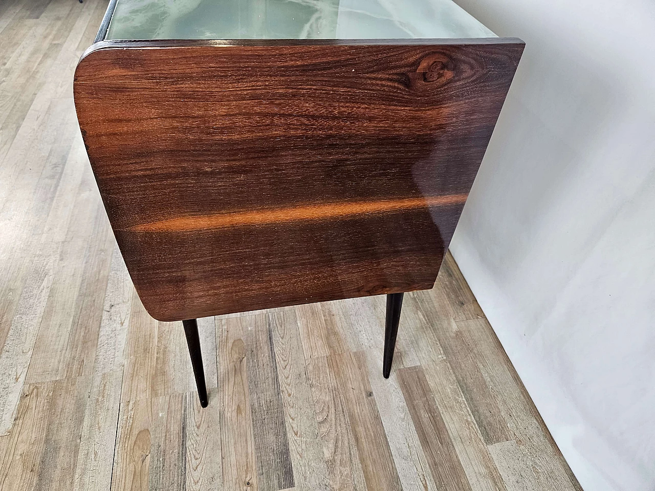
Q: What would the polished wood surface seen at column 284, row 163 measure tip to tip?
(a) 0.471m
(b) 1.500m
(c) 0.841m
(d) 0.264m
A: (a) 0.471m
